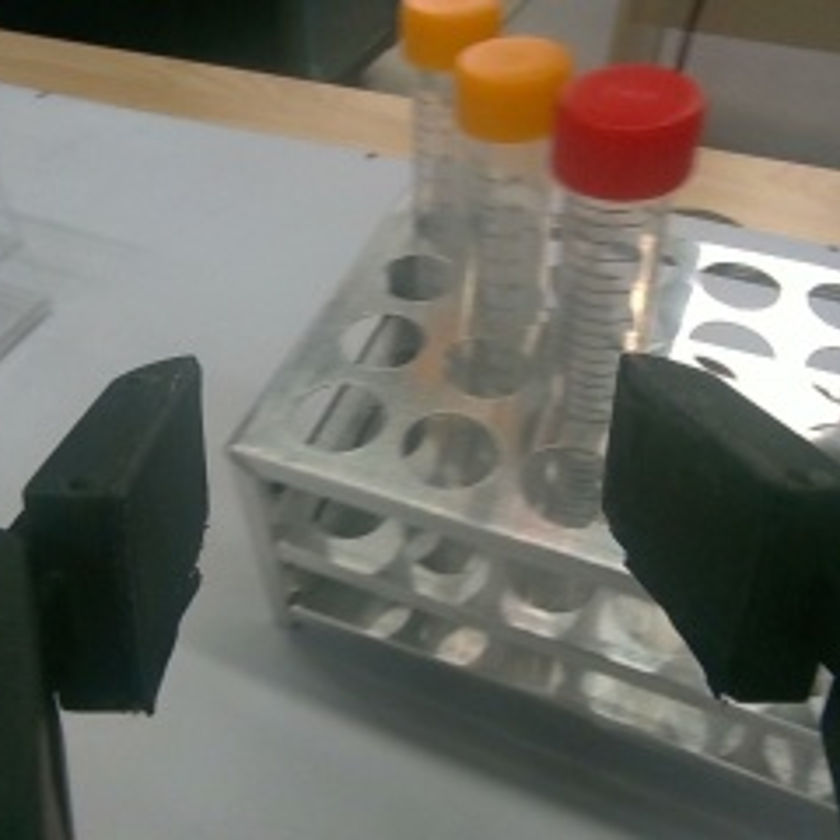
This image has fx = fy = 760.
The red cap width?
1.9 cm.

